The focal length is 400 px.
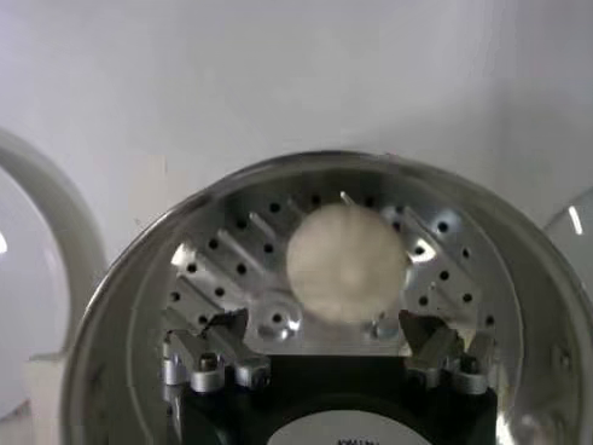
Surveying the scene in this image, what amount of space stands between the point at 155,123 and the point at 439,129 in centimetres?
28.5

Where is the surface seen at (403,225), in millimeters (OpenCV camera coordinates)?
(72, 2, 268)

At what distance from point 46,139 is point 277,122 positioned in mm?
225

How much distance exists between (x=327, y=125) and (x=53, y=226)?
0.965 feet

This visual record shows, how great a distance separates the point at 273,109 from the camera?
0.398 meters

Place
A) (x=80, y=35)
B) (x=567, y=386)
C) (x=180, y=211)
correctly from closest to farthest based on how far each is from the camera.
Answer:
(x=180, y=211), (x=567, y=386), (x=80, y=35)

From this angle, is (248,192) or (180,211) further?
(248,192)

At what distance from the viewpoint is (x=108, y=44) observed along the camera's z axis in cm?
38.3

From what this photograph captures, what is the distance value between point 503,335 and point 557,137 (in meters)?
0.249

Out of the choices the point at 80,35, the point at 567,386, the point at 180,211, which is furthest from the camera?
the point at 80,35

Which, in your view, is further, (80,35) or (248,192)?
(80,35)

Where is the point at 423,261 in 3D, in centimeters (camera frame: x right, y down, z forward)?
(8.7, 2.7, 27.2)

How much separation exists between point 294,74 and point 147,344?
0.275m

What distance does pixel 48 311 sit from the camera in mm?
407

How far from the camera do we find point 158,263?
0.265 meters

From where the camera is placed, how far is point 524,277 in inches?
10.03

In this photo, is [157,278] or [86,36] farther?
[86,36]

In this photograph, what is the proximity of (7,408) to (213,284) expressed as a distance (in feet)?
1.050

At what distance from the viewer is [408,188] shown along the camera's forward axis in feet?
0.859

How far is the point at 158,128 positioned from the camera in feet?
1.302

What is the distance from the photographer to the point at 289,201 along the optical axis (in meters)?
0.263

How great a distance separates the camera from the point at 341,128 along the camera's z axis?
403 mm

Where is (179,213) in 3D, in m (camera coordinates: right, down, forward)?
(-0.056, -0.004, 0.194)
